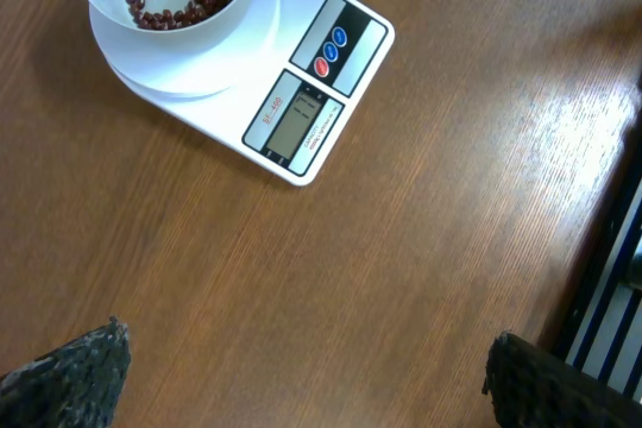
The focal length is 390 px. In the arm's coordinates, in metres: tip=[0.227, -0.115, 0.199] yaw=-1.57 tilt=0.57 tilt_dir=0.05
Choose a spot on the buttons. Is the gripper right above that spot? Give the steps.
Buttons: at (334, 44)
Going straight down, the gripper lands at: (321, 288)
Error right in the image: about 0.010 m
Error up in the image: about 0.191 m
Image right, in the arm's axes = (cos(yaw), sin(yaw)) = (cos(-1.57), sin(-1.57)) = (0.001, -1.000)
Image up, in the arm's axes = (-sin(yaw), cos(yaw)) = (1.000, 0.001)
Move = error right * image right + error up * image up = 0.010 * (0.001, -1.000) + 0.191 * (1.000, 0.001) = (0.191, -0.010) m
New position = tip + move = (0.227, -0.115) + (0.191, -0.010) = (0.418, -0.125) m
Distance to move = sqrt(0.191^2 + (-0.010)^2) = 0.191 m
Lined up (within 0.02 m)? 0.191 >= 0.02, so no
